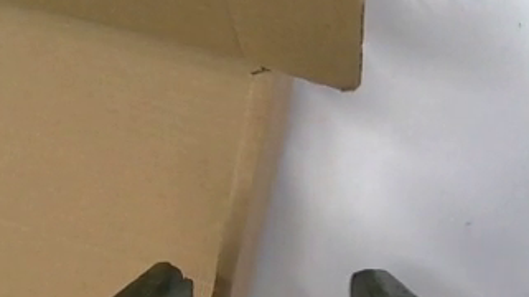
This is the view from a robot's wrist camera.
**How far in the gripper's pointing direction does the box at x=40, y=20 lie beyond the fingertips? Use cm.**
Still 7.2 centimeters.

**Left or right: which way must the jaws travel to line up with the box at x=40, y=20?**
It's left for the box at x=40, y=20.

